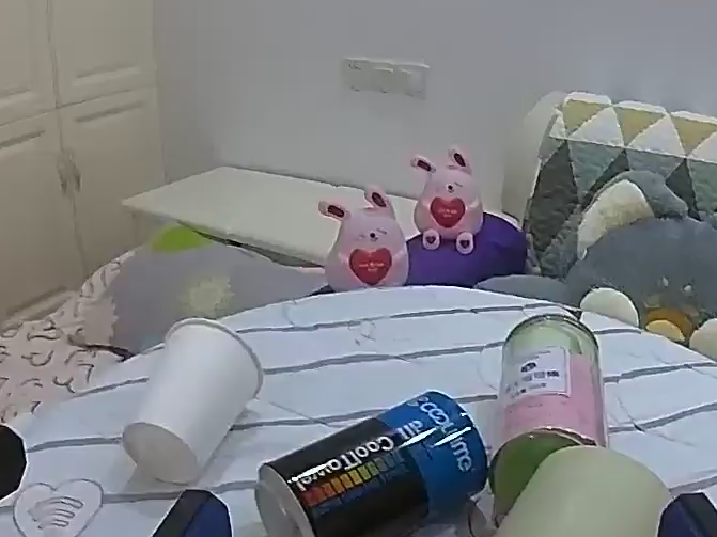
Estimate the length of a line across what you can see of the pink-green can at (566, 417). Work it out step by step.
Actual size ≈ 5.8 cm
Endpoints: (499, 411), (605, 421)
Apparent size = √((605 - 499)² + (421 - 411)²) = 106 px
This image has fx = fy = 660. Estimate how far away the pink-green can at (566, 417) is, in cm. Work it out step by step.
Depth = focal length × actual size / apparent size = 660 × 5.8 / 106 = 36.1 cm
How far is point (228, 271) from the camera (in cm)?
125.0
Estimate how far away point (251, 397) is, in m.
0.414
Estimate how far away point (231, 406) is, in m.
0.387
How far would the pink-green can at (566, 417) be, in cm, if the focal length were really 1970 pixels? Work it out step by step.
Depth = focal length × actual size / apparent size = 1970 × 5.8 / 106 = 107.8 cm
